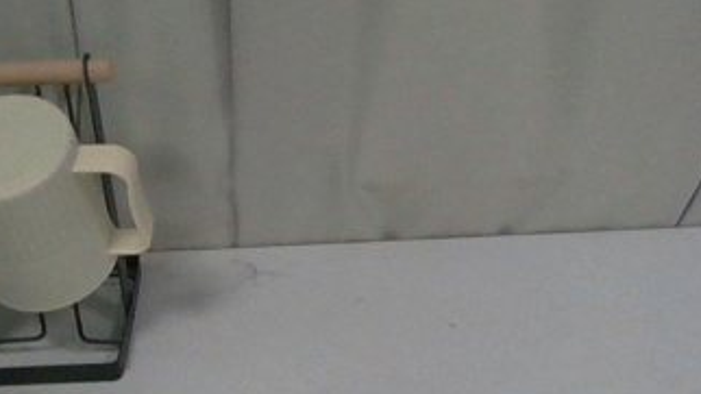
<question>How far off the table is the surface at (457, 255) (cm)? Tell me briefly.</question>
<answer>Its height is 0.0 cm.</answer>
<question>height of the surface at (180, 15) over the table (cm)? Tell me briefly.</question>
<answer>It's 18.9 cm up.</answer>
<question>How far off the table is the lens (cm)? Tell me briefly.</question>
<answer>The camera is at 33.5 cm.</answer>
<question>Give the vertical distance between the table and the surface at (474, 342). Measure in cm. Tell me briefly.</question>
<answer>It's 0.0 cm up.</answer>
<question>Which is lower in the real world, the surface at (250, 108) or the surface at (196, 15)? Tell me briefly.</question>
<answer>It's the surface at (250, 108).</answer>
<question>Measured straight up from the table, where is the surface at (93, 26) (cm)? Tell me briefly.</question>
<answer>It's 18.6 cm up.</answer>
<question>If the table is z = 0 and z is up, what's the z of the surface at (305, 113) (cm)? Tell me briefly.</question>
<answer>Its height is 11.8 cm.</answer>
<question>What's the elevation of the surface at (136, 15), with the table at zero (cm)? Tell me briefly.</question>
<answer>It's 19.1 cm up.</answer>
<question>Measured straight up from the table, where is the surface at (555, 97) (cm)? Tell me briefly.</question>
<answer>Its height is 12.3 cm.</answer>
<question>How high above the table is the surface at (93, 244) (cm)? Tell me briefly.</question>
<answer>It's 9.8 cm up.</answer>
